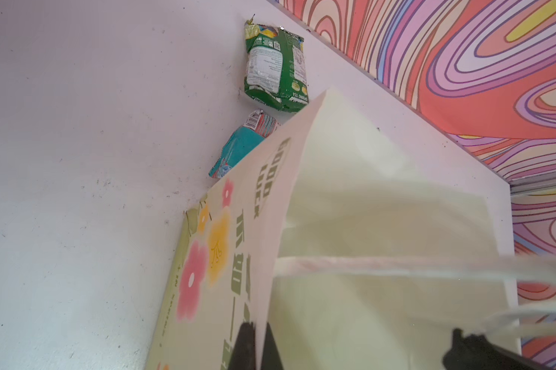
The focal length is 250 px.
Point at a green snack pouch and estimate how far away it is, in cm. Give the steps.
Pixel: (276, 81)
Opposite edges: (276, 108), (277, 28)
Size in pixels = √((277 − 276)² + (108 − 28)²) = 80 px
Real size ≈ 13.1 cm
Distance from the camera = focal length × real size ÷ size in pixels = 250 × 13.1 ÷ 80 = 40.9 cm
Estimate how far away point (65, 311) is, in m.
0.263
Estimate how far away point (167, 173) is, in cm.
33.3
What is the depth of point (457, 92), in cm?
56.6
